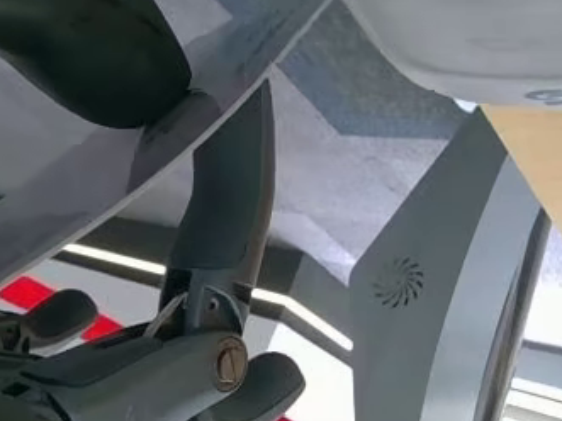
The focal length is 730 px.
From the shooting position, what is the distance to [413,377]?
1207 mm

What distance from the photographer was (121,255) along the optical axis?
3845 mm

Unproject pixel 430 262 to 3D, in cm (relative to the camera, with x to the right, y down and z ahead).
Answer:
(24.6, 8.6, 128.6)

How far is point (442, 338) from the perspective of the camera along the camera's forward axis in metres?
1.221

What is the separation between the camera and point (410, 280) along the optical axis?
1288 mm

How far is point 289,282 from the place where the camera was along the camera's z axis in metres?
3.231

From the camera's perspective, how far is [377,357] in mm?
1252

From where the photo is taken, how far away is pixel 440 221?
4.310ft

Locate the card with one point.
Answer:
(136, 163)

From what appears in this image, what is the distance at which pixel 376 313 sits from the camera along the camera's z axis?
129.1 cm
